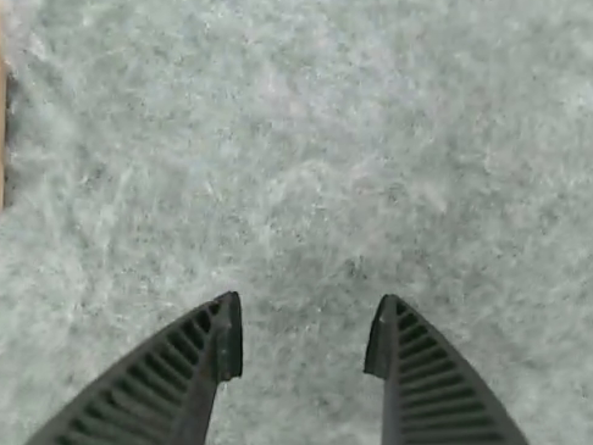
<question>Quick one: the spot at pixel (495, 76) nearer the lens than the spot at pixel (104, 60)? Answer yes or no.</question>
<answer>no</answer>
<question>I want to know how far the spot at pixel (319, 401) is from the camera. Roughly is fine. Spell it out.</question>
<answer>eighteen centimetres</answer>
<question>What's the camera depth reading for the spot at pixel (476, 216)? Roughly is fine. Spell it out.</question>
<answer>twenty centimetres</answer>
<question>Estimate the camera's range to the spot at pixel (278, 340). Roughly is fine. Spell it out.</question>
<answer>eighteen centimetres</answer>
<question>How far off is the spot at pixel (104, 60) from the spot at pixel (414, 182)? Roughly is fine. Spell it out.</question>
<answer>eleven centimetres</answer>
<question>Along the viewing direction, how far away is the spot at pixel (414, 182)? Roughly is fine. Spell it out.</question>
<answer>twenty centimetres</answer>
